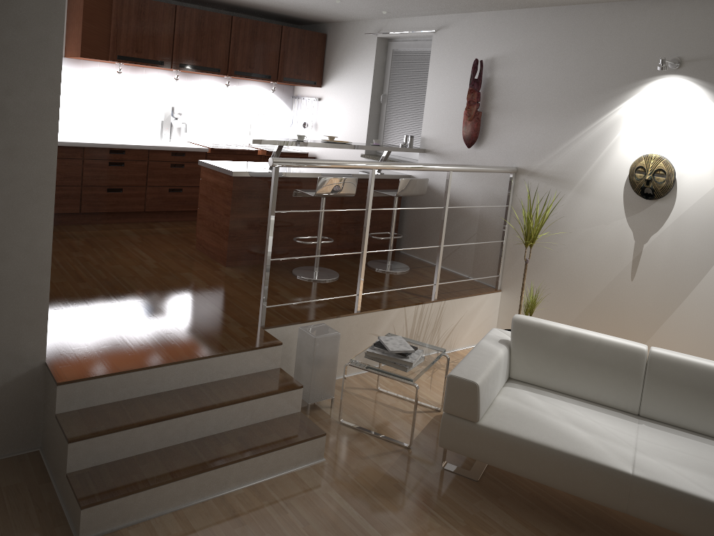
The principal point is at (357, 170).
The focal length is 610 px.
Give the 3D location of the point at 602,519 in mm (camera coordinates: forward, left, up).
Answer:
(2961, -1192, -1693)

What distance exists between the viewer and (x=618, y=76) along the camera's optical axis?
4.38m

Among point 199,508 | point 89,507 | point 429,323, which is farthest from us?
point 429,323

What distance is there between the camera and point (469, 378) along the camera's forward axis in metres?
3.03

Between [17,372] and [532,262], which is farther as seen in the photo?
[532,262]

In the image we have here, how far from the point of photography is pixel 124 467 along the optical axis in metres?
2.72

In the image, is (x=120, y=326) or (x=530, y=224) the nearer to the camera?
(x=120, y=326)

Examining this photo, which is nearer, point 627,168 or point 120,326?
point 120,326

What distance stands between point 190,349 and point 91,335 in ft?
1.84

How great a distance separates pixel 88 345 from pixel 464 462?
212 cm

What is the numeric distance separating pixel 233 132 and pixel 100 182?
1868 mm

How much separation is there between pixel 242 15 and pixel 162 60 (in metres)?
1.49

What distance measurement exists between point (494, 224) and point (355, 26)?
9.43 ft

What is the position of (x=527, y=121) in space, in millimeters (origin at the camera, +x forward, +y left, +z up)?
(4993, -1394, 401)

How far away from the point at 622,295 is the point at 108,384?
3.38m

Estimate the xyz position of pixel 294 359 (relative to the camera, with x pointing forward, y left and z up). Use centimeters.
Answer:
(394, 40, -122)

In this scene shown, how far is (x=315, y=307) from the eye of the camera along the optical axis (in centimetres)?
423

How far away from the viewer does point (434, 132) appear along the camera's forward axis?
229 inches

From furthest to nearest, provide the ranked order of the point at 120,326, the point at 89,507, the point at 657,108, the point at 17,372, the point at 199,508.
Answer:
1. the point at 657,108
2. the point at 120,326
3. the point at 17,372
4. the point at 199,508
5. the point at 89,507

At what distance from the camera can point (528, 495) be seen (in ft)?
10.1

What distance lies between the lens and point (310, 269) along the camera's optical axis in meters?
5.10

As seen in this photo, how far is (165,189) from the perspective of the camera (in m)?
6.32

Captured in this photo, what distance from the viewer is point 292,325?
3.89 m
